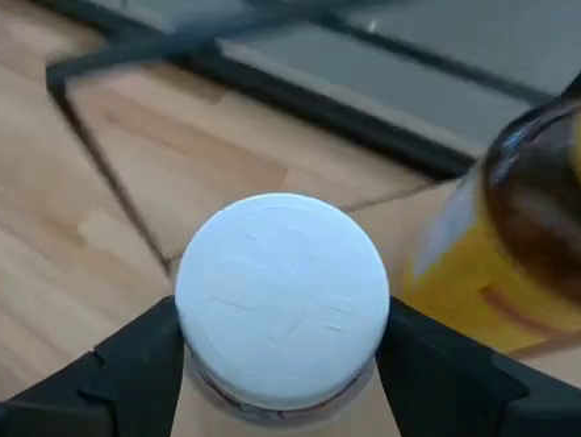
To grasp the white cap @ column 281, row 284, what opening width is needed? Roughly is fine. 5 centimetres
